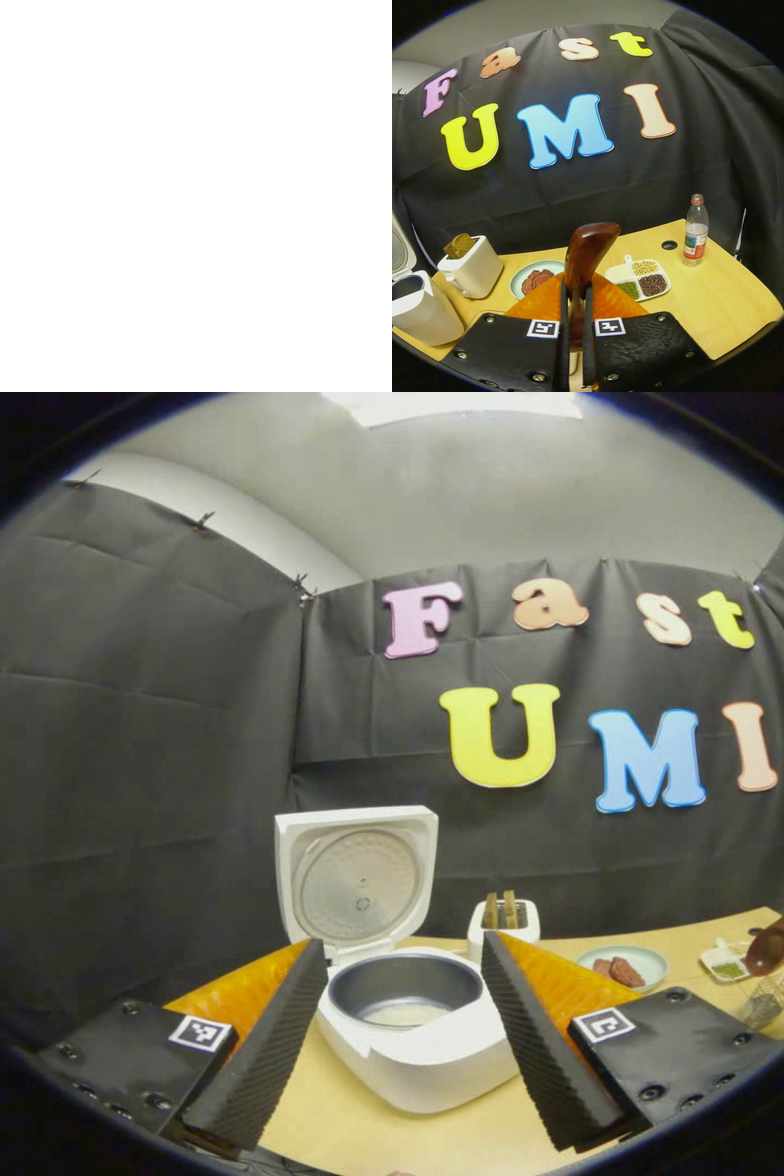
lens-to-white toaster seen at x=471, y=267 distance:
0.379m
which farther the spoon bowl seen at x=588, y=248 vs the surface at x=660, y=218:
the surface at x=660, y=218
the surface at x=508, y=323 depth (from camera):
0.055m
